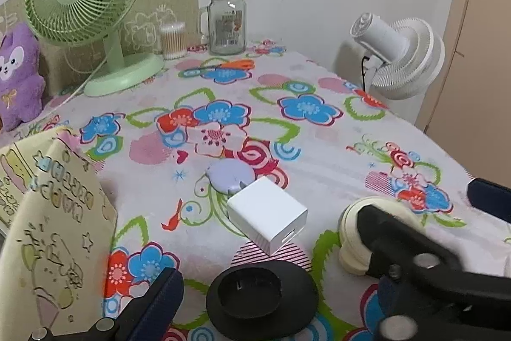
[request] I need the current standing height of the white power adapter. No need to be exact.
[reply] 1 inch
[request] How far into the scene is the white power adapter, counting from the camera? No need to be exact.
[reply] 7 inches
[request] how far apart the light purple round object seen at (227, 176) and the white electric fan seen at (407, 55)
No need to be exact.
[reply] 26 inches
